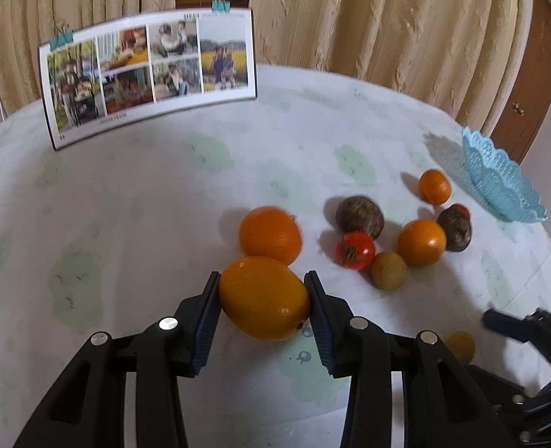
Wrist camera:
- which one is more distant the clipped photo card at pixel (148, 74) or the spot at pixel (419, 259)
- the clipped photo card at pixel (148, 74)
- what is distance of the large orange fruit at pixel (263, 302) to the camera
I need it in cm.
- 9.3 centimetres
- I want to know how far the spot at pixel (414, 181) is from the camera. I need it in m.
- 0.247 metres
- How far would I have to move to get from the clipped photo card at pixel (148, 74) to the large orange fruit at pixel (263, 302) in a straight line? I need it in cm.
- 29.0 centimetres
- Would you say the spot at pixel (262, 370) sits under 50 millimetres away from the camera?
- no
